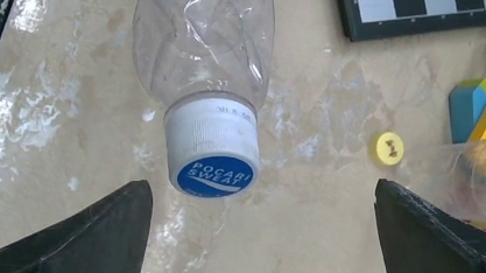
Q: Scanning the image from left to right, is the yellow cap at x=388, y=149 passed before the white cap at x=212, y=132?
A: No.
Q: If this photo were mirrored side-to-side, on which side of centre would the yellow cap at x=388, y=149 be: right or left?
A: Left.
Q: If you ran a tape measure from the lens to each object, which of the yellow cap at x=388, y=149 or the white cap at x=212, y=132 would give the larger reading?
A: The yellow cap.
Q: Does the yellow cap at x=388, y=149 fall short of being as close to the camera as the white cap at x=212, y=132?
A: Yes.
